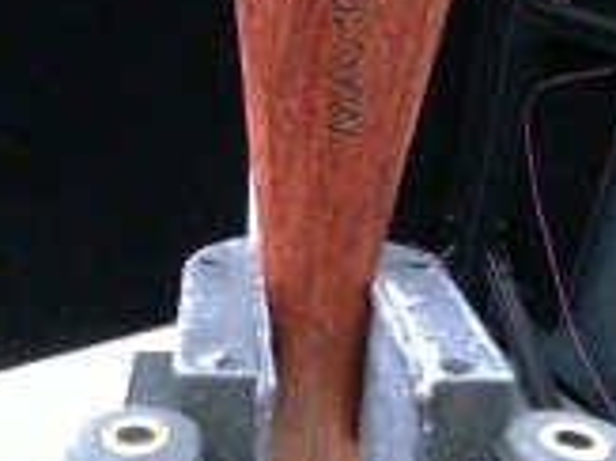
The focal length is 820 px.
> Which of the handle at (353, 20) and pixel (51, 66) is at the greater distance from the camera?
pixel (51, 66)
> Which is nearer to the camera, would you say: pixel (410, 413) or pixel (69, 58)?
pixel (410, 413)
